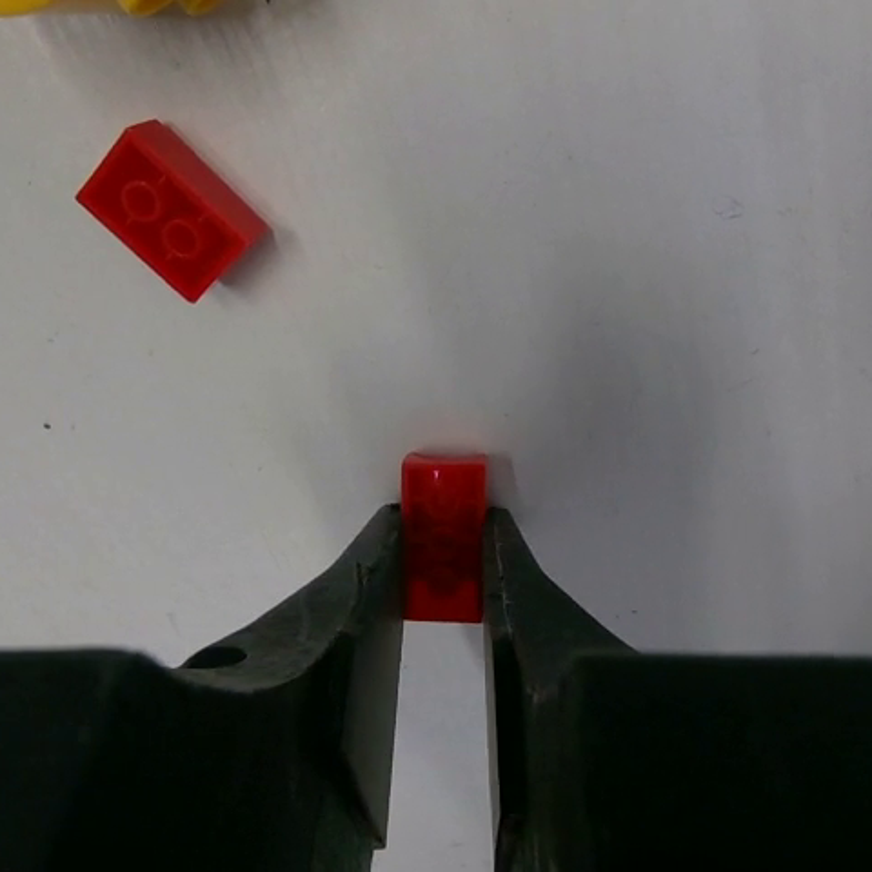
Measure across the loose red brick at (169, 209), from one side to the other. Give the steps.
Real size: about 1.9 cm
Edge pixels: (130, 250), (210, 168)
Size in the image = sqrt((210 - 130)^2 + (250 - 168)^2) = 115 px
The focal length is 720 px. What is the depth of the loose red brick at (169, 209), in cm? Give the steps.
Distance = focal length * real size / size in the image = 720 * 1.9 / 115 = 11.9 cm
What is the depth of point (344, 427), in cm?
14.1
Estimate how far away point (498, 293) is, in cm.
12.3
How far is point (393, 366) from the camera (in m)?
0.133
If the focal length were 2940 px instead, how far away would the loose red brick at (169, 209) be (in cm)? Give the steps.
Distance = focal length * real size / size in the image = 2940 * 1.9 / 115 = 48.6 cm
